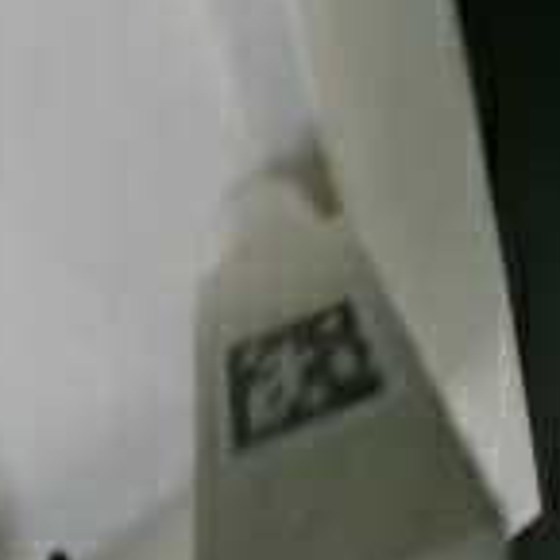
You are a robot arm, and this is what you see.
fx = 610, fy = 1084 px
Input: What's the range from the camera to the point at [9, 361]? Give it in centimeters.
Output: 14.0 cm
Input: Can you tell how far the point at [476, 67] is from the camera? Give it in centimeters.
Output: 14.4 cm
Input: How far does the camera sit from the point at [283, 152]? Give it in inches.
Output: 5.5 in
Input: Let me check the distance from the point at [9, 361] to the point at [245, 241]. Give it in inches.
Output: 2.3 in
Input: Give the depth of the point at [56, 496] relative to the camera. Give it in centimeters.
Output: 14.8 cm
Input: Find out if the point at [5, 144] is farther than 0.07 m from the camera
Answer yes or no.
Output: yes
